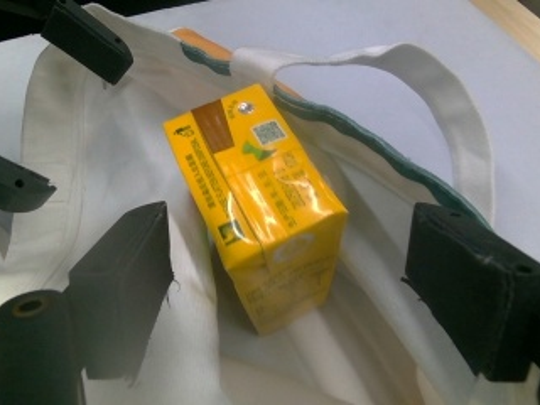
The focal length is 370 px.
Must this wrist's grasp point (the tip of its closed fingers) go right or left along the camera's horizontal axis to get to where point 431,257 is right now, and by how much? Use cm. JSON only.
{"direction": "right", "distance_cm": 3.4}

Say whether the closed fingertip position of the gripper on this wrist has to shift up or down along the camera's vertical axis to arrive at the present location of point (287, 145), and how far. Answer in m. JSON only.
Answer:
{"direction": "up", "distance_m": 0.027}

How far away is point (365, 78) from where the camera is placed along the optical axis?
0.30 m

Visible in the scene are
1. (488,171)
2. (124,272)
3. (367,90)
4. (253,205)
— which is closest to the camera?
(124,272)

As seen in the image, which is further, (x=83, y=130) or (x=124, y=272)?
(x=83, y=130)

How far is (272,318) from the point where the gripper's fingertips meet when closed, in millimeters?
74

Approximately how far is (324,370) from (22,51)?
35.4 centimetres

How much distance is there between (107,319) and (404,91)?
0.954 ft

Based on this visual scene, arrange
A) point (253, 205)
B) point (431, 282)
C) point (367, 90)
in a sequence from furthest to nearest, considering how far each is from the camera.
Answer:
point (367, 90) → point (253, 205) → point (431, 282)

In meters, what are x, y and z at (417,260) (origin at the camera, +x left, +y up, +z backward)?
(-0.037, -0.015, -0.093)

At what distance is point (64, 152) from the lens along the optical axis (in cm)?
20.4

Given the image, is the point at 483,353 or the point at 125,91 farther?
the point at 125,91

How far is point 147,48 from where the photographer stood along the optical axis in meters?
0.18

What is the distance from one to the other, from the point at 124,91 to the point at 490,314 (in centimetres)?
21.0

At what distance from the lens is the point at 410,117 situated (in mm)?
283

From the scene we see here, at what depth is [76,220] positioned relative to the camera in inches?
7.32

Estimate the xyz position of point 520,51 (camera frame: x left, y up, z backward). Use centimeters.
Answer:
(-22.0, 13.3, -32.9)

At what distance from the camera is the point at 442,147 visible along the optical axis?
26.9 cm

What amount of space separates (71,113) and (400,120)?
22.7 centimetres

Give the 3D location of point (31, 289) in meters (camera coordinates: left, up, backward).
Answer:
(0.095, -0.035, -0.141)

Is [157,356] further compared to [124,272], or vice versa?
[157,356]

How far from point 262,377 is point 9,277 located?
115 mm

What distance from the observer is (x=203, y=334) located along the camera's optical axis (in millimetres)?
108

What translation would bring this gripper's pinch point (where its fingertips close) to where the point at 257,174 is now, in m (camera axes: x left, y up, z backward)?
(0.008, 0.017, -0.004)

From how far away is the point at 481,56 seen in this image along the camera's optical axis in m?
0.32

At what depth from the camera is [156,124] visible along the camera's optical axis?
0.21 m

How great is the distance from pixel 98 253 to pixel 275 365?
145 mm
